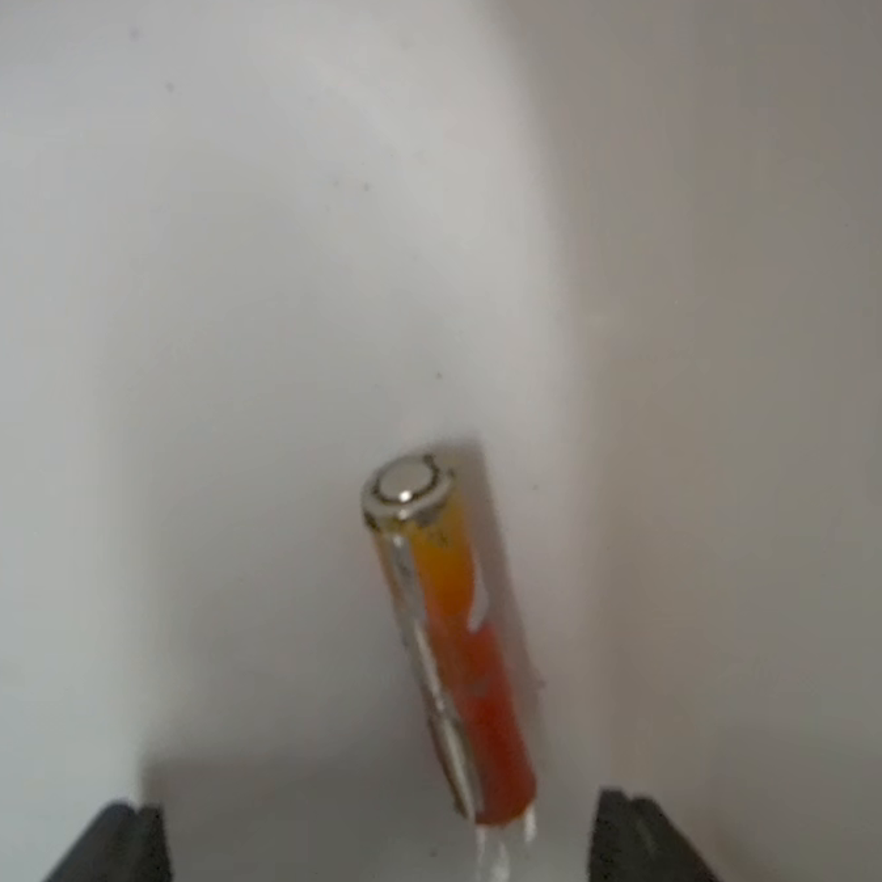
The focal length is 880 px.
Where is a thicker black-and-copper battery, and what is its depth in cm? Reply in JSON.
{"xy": [414, 498], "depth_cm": 9.6}
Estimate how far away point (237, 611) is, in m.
0.10
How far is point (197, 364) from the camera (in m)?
0.09
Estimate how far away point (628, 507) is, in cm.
10.9
